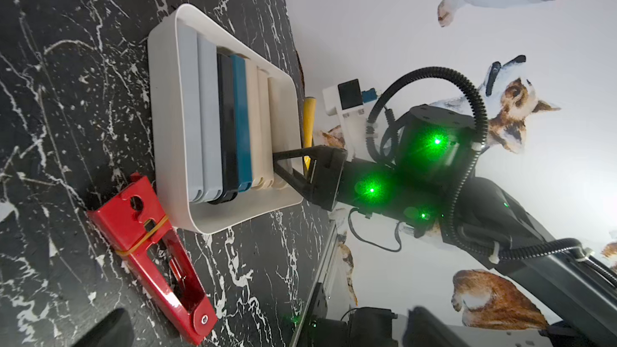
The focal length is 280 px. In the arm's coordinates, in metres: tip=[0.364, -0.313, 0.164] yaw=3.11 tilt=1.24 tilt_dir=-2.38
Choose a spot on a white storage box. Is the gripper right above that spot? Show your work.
White storage box: pixel (184, 211)
Where the gripper would land: (31, 293)
Error right in the image ≈ 0.075 m
Error up in the image ≈ 0.047 m
Image right, in the arm's axes = (cos(yaw), sin(yaw)) = (cos(3.11), sin(3.11)) = (-1.000, 0.032)
Image up, in the arm's axes = (-sin(yaw), cos(yaw)) = (-0.032, -1.000)
Move = error right × image right + error up × image up = 0.075 × (-1.000, 0.032) + 0.047 × (-0.032, -1.000) = (-0.077, -0.045) m
New position = tip + move = (0.364, -0.313) + (-0.077, -0.045) = (0.287, -0.358) m
Length of the move = √((-0.077)² + (-0.045)²) = 0.089 m
Lined up (within 0.02 m)? 0.089 ≥ 0.02, so no
